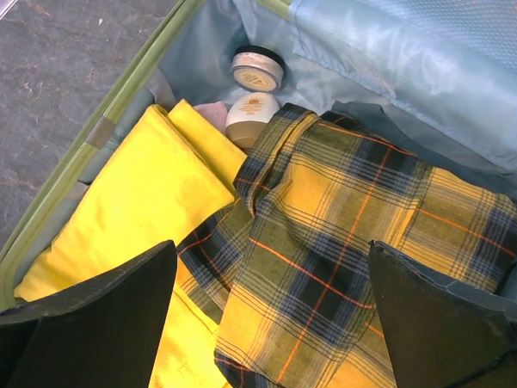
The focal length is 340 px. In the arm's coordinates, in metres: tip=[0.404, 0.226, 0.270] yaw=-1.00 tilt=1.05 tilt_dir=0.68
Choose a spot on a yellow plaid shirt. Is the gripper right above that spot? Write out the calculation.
Yellow plaid shirt: pixel (345, 249)
Spot straight below the gripper: (297, 250)
Gap right in the image ≈ 0.036 m
Gap up in the image ≈ 0.001 m
Image right, in the arm's axes = (cos(yaw), sin(yaw)) = (cos(-1.00), sin(-1.00)) = (0.540, -0.841)
Image up, in the arm's axes = (-sin(yaw), cos(yaw)) = (0.841, 0.540)
Move = gap right · image right + gap up · image up = 0.036 · (0.540, -0.841) + 0.001 · (0.841, 0.540) = (0.020, -0.030) m
New position = tip + move = (0.404, 0.226) + (0.020, -0.030) = (0.424, 0.196) m
Distance to move = √(0.020² + (-0.030)²) = 0.036 m
Lined up (within 0.02 m)? 0.036 ≥ 0.02, so no
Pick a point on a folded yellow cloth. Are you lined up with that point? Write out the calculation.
Folded yellow cloth: pixel (145, 198)
Spot straight below the gripper: (297, 250)
Gap right in the image ≈ -0.163 m
Gap up in the image ≈ 0.055 m
Image right, in the arm's axes = (cos(yaw), sin(yaw)) = (cos(-1.00), sin(-1.00)) = (0.540, -0.841)
Image up, in the arm's axes = (-sin(yaw), cos(yaw)) = (0.841, 0.540)
Move = gap right · image right + gap up · image up = -0.163 · (0.540, -0.841) + 0.055 · (0.841, 0.540) = (-0.042, 0.167) m
New position = tip + move = (0.404, 0.226) + (-0.042, 0.167) = (0.362, 0.393) m
Distance to move = √((-0.042)² + 0.167²) = 0.172 m
Lined up (within 0.02 m)? 0.172 ≥ 0.02, so no
